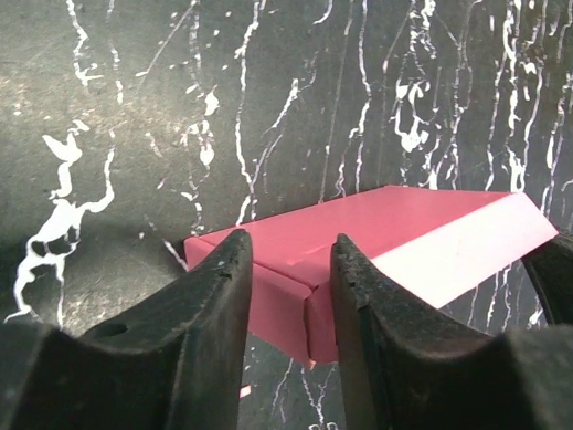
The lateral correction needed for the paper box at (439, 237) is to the right.
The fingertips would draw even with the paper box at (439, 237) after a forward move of 1.5 centimeters.
